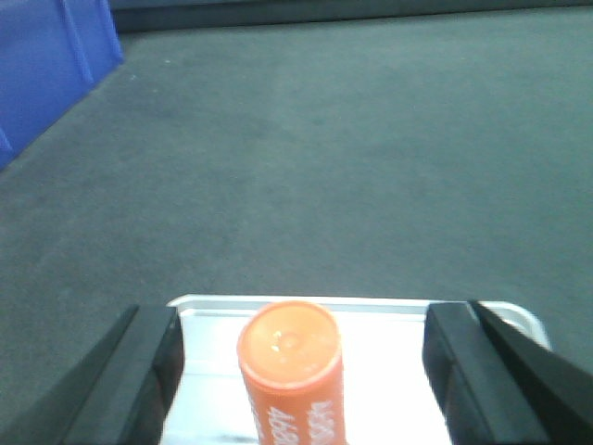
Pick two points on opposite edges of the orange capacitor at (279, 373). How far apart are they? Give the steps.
Physical span: about 3.8 cm
Endpoints: (243, 375), (342, 371)
Span in the image = sqrt((342 - 243)^2 + (375 - 371)^2) = 99 px
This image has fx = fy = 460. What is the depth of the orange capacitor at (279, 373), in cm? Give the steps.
Distance from the camera = focal length * physical span / span in the image = 460 * 3.8 / 99 = 17.7 cm
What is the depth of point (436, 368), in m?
0.093
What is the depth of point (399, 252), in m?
0.336
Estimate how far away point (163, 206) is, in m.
0.403
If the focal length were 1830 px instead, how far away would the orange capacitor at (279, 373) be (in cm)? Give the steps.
Distance from the camera = focal length * physical span / span in the image = 1830 * 3.8 / 99 = 70.2 cm
